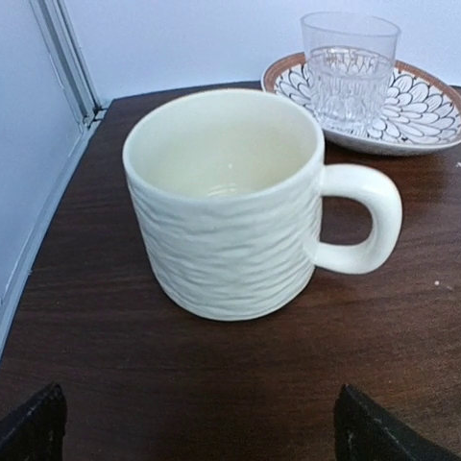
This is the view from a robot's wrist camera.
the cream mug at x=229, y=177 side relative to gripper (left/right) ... right
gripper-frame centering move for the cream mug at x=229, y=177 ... 17 mm to the right / 41 mm up
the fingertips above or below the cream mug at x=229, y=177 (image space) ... below
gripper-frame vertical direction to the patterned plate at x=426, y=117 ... up
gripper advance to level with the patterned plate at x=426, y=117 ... 216 mm
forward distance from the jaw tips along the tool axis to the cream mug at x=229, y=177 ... 131 mm
